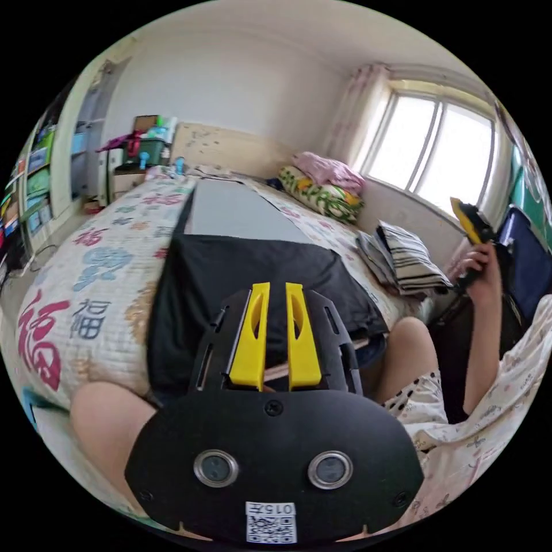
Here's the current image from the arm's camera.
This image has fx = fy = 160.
Between point [295, 181] and point [367, 261], the one more in the foreground is point [367, 261].
Measured point to point, point [367, 261] and point [405, 357] are 598mm apart.
In this image, the depth of point [182, 184] is roughly 1141mm.
Between point [175, 336] and point [353, 301], the greater distance from the camera belongs to point [353, 301].
The distance of point [353, 301] from point [182, 184] is about 1587mm.
Measured from the camera, point [340, 187] is 1693mm away.
